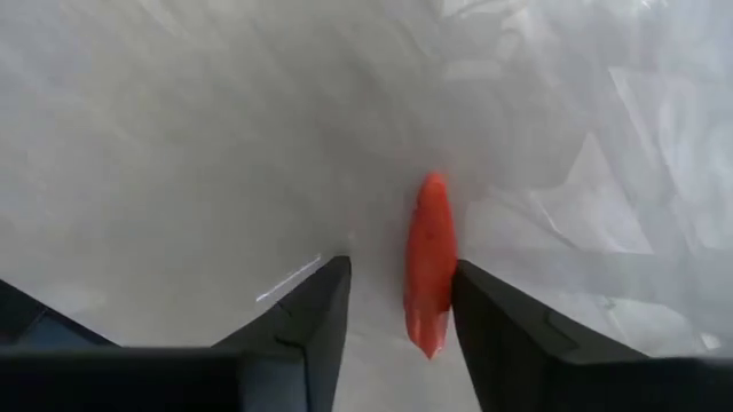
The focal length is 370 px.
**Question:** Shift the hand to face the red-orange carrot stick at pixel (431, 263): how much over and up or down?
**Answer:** right 0.2 inches, up 0.3 inches

